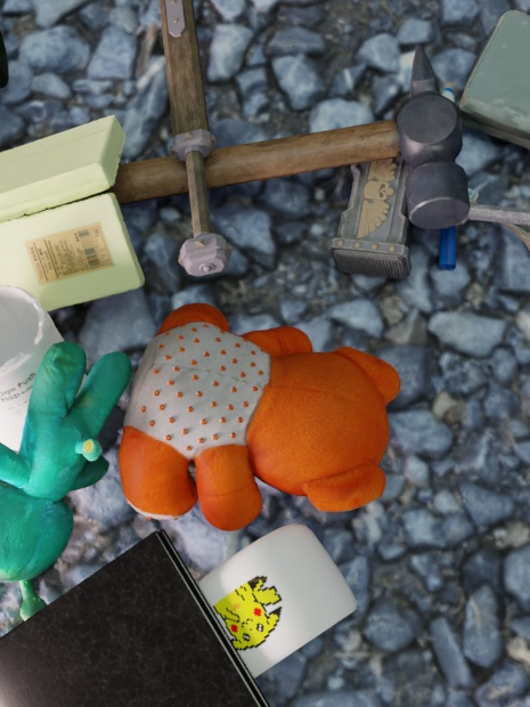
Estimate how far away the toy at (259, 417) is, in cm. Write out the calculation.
Edge pixels: (124, 421), (389, 421)
Real size ≈ 17.6 cm
Size in pixels = 389 − 124 = 265 px
Focal length ≈ 1050 px
Depth = focal length × real size ÷ size in pixels = 1050 × 17.6 ÷ 265 = 69.7 cm
